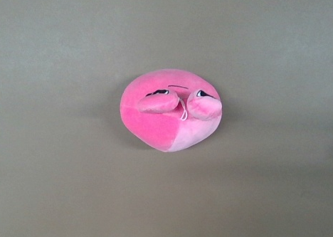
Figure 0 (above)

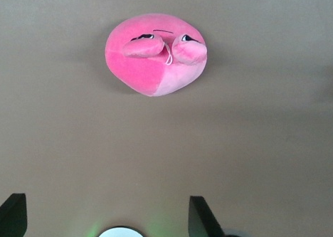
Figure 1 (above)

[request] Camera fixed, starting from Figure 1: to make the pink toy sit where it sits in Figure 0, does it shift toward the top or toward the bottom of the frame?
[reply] toward the bottom
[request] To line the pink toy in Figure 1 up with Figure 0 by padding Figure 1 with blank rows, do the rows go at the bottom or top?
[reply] top
